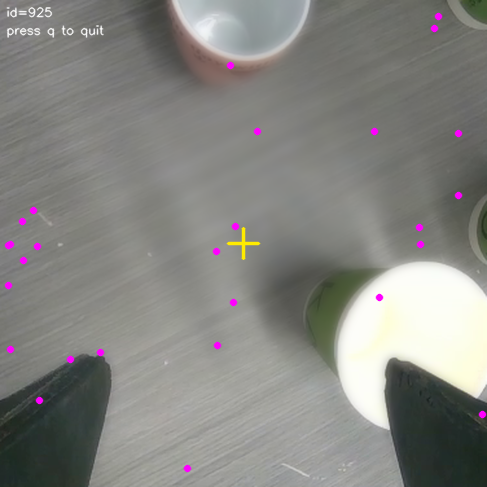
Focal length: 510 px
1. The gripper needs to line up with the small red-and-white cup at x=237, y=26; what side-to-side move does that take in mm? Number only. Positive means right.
-6
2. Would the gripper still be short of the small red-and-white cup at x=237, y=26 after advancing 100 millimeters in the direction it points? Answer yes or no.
yes
